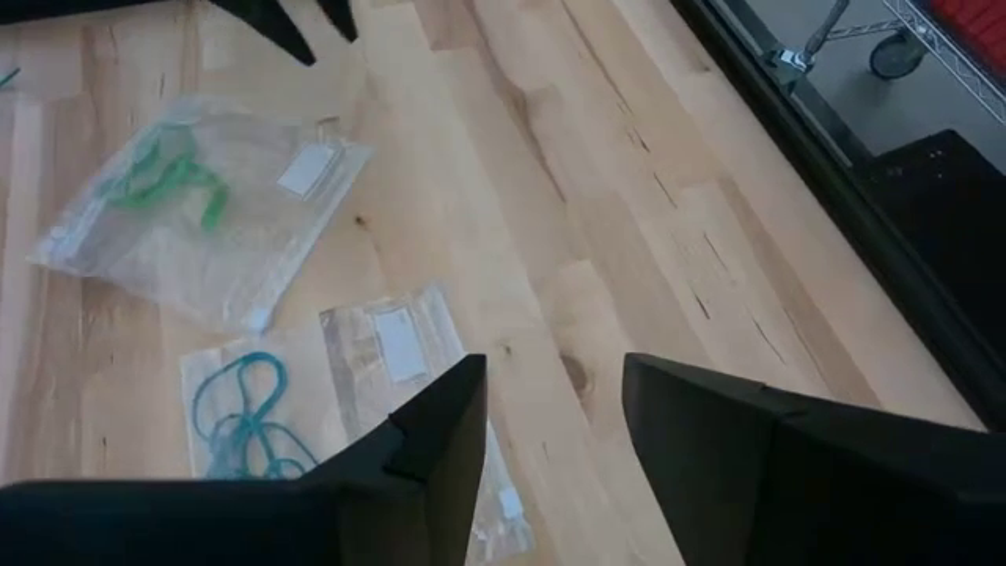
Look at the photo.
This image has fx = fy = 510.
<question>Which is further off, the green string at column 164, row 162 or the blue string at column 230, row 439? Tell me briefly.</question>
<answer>The green string, by depth.</answer>
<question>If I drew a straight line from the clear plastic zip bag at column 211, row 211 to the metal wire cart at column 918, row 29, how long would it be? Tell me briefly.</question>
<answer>136.1 centimeters or so.</answer>
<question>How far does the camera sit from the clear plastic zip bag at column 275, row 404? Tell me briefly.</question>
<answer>Estimated at 28.6 centimeters.</answer>
